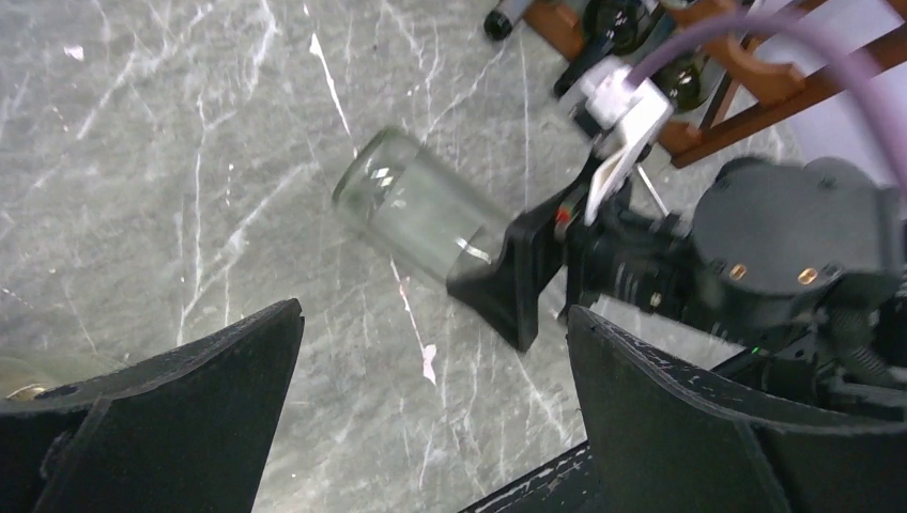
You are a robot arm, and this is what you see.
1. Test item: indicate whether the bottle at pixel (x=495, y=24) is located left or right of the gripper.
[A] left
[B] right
B
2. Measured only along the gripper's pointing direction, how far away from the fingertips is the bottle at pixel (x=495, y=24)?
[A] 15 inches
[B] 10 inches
A
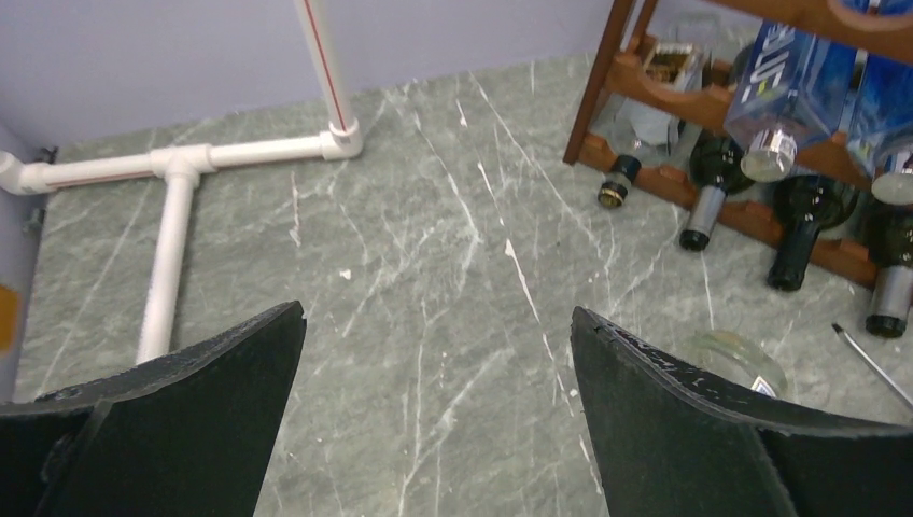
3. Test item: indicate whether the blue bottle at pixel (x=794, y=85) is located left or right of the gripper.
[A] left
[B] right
B
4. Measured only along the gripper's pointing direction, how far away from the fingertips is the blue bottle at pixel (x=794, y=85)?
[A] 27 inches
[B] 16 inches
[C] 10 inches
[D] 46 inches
C
